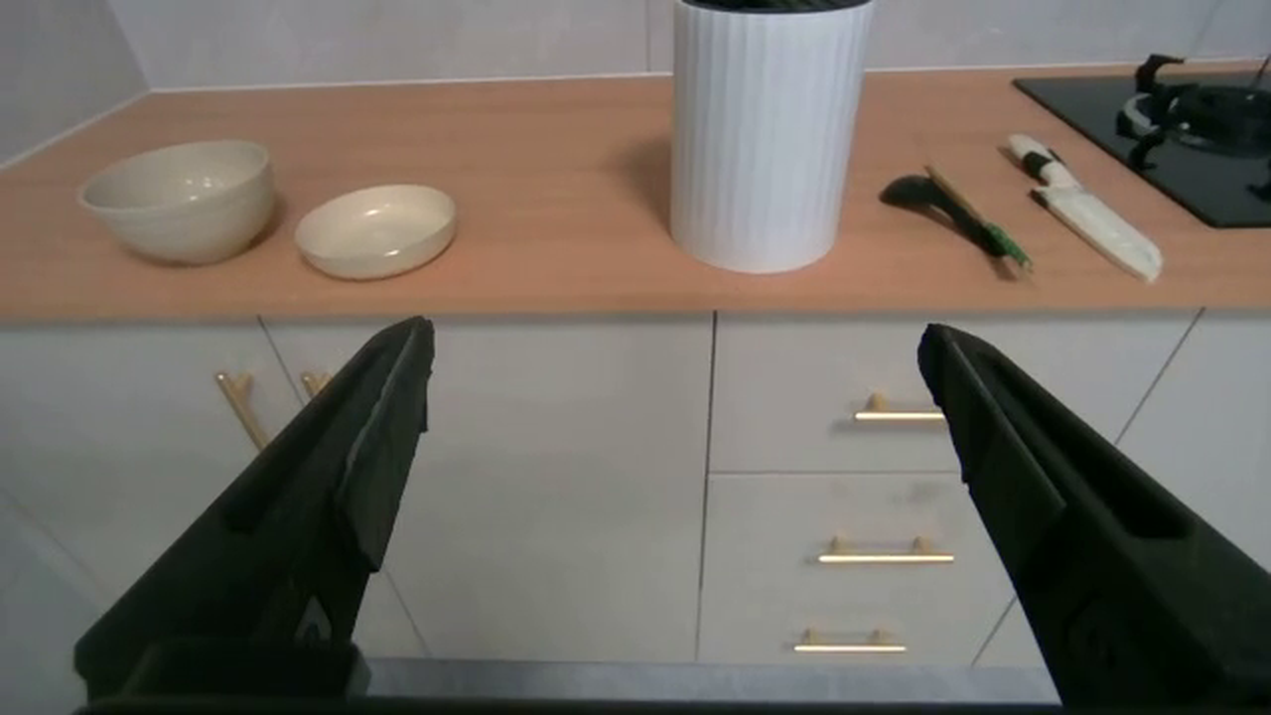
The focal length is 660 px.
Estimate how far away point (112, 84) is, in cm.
88.6
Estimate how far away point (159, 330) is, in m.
0.55
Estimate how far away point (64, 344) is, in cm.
56.6
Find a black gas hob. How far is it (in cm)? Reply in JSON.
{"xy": [1180, 122], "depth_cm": 70.5}
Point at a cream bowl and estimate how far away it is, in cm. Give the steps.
Pixel: (378, 231)
Opposite edges: (301, 248), (454, 217)
Size in the image = sqrt((454 - 301)^2 + (248 - 217)^2) = 156 px
Physical size ≈ 12.8 cm
Distance = focal length * physical size / size in the image = 660 * 12.8 / 156 = 54.2 cm
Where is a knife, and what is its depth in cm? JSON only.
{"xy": [1069, 201], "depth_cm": 57.4}
